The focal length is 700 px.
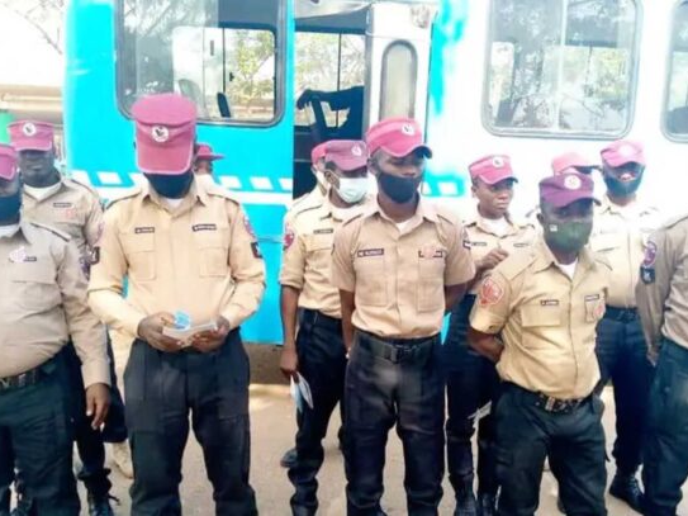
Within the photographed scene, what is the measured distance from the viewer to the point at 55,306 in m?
2.63

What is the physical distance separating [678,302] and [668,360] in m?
0.25

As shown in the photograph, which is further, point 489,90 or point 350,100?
point 350,100

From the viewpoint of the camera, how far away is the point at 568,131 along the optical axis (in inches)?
170

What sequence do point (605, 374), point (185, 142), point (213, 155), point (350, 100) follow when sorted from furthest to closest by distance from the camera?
point (350, 100)
point (213, 155)
point (605, 374)
point (185, 142)

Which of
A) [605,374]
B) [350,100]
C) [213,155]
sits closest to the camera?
[605,374]

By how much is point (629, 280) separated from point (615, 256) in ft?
0.42

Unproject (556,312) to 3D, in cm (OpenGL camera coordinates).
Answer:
(78, -20, -257)

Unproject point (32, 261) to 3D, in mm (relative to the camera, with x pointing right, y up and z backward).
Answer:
(-1143, -14, -2577)

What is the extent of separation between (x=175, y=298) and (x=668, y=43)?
342 cm

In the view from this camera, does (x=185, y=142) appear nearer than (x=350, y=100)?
Yes

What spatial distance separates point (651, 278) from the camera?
294 cm

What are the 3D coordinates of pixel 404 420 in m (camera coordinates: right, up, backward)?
(0.24, -0.64, -2.75)

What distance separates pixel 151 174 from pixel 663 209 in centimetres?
328

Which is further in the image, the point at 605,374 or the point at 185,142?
the point at 605,374

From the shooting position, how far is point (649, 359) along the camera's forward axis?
10.3 feet

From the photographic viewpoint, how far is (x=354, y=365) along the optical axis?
2.81 metres

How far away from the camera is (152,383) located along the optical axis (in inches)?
99.9

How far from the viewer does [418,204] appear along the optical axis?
2.76 metres

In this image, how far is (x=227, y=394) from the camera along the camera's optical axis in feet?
8.58

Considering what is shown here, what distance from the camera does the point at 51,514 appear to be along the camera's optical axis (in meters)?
2.67

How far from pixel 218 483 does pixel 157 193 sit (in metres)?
1.13

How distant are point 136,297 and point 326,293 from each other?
103 cm
